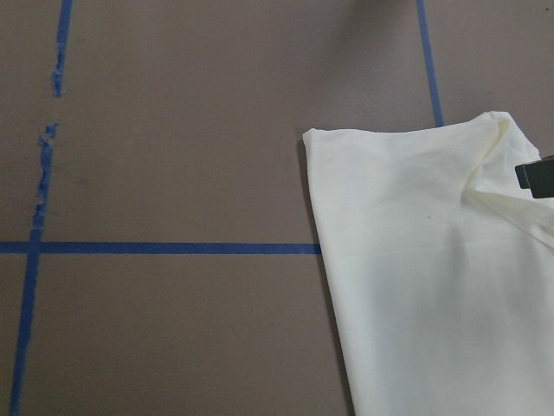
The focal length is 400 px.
Query: How far is the spot at pixel x=93, y=399 from me, looking through this camera in cm? A rough figure will do.
Result: Approx. 31 cm.
Query: How far is the spot at pixel x=351, y=222 from me, looking through this camera in cm? A rough figure will do.
Result: Approx. 38 cm.
Query: i need the depth for the spot at pixel x=141, y=98
In cm, please. A rough figure will do.
Result: Approx. 39 cm.
Query: How far is it from the spot at pixel x=93, y=399 over to the spot at pixel x=204, y=362 in cm? A rough figure will do.
Result: Approx. 9 cm.
